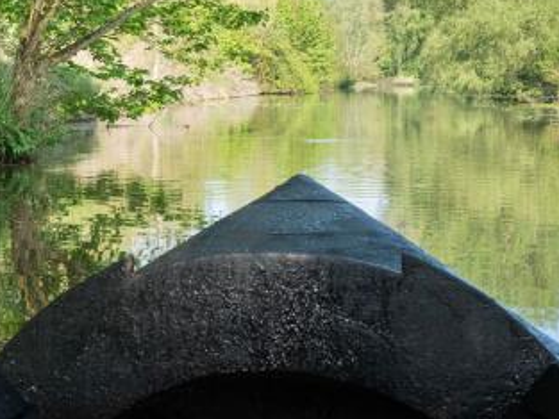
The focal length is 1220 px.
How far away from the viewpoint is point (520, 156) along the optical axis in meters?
21.4

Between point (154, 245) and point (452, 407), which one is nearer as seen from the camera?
point (452, 407)

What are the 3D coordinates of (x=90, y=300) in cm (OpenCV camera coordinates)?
(-23, 11, 149)

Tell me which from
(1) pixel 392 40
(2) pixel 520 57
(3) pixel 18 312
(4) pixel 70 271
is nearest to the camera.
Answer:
(3) pixel 18 312

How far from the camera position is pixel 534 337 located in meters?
1.42

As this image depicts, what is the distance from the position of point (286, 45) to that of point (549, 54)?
17971mm

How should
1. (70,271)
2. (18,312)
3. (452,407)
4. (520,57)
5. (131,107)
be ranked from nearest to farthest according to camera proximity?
(452,407), (18,312), (70,271), (131,107), (520,57)

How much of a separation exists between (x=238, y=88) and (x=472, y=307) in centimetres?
5803

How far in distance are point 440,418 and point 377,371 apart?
92 mm

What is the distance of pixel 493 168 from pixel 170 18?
5.69 m

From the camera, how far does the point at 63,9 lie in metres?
19.3

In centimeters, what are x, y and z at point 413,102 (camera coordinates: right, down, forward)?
(558, -447, 5125)

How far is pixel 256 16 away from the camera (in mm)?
19430

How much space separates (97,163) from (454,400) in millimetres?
18697

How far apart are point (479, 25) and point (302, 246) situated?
180 ft

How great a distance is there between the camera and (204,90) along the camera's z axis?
5168 cm

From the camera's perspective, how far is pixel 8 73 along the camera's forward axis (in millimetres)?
18865

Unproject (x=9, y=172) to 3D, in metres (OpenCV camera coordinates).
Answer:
(-3.88, -0.54, 17.36)

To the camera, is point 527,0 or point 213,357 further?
point 527,0

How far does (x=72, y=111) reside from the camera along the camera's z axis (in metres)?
20.3

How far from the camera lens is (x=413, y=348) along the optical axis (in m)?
1.46

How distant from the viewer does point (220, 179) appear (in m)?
16.6

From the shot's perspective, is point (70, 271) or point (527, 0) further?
point (527, 0)
